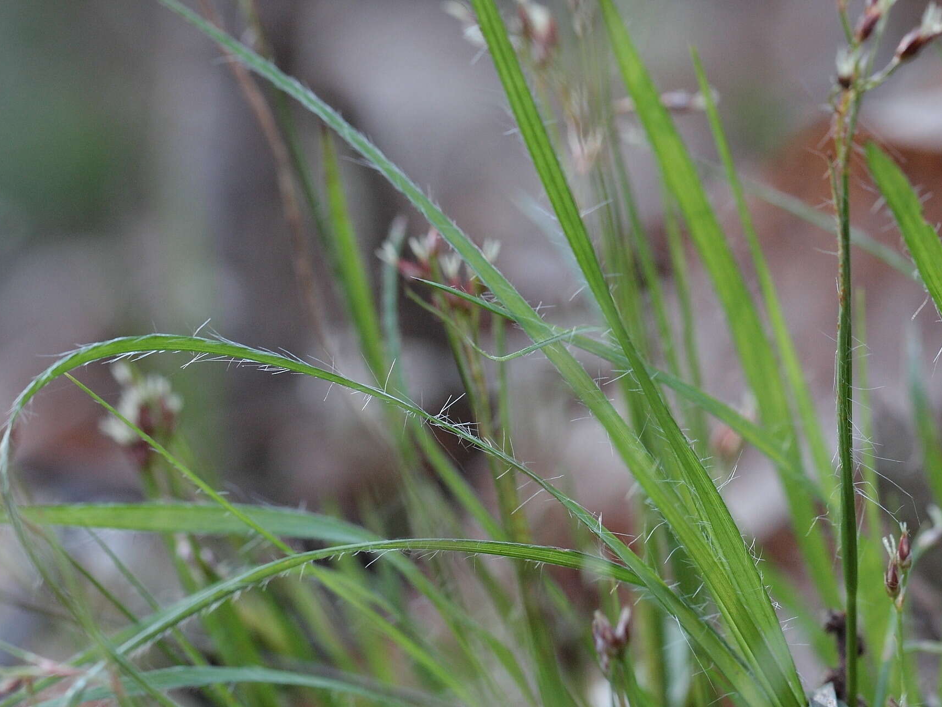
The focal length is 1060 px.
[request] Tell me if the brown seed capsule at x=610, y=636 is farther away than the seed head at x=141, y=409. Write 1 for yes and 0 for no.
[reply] 0
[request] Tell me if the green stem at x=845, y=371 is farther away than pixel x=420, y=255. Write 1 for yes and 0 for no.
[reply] 0
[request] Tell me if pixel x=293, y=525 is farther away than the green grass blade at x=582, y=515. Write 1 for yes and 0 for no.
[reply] 1
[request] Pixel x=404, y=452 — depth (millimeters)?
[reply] About 145 millimeters
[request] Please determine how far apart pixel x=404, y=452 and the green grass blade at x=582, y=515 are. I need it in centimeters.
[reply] About 5.6 centimeters
